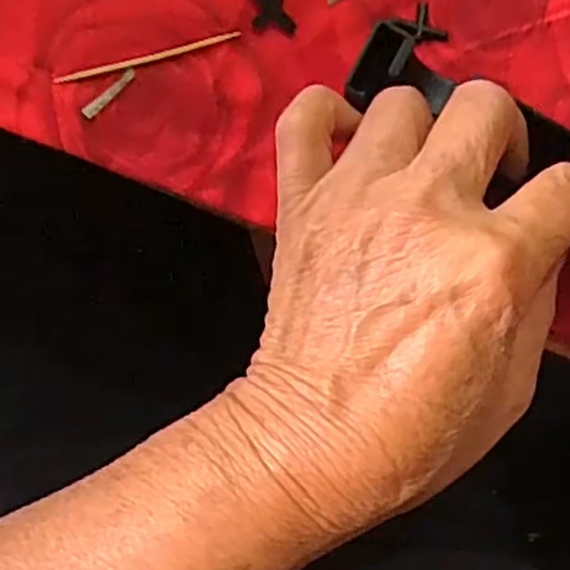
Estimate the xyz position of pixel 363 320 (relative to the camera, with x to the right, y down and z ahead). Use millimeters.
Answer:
(22, 10, 204)

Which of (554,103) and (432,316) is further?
(554,103)

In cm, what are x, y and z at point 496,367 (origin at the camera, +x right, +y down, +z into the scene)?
(5.9, 2.3, 20.2)

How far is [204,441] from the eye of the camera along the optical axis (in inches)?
8.14

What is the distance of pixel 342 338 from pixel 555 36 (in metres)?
0.154

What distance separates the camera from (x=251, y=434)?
20.4 cm

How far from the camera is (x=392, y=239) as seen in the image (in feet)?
0.670

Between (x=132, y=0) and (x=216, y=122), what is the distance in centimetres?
4.7

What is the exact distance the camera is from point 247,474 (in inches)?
7.81

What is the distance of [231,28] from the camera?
0.267 m

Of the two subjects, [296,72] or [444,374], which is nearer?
[444,374]

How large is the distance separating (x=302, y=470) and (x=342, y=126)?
0.344 ft

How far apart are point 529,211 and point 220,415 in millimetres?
104

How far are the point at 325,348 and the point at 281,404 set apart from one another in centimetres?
2.0

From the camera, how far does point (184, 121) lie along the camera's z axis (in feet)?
0.875

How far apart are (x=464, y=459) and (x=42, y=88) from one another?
18.3 cm

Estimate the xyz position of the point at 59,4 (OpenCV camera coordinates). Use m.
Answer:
(-0.074, -0.091, 0.267)

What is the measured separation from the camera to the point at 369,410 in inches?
7.83

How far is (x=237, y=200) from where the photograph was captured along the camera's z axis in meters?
0.267

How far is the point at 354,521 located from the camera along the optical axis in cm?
20.1

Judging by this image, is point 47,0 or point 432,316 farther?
point 47,0
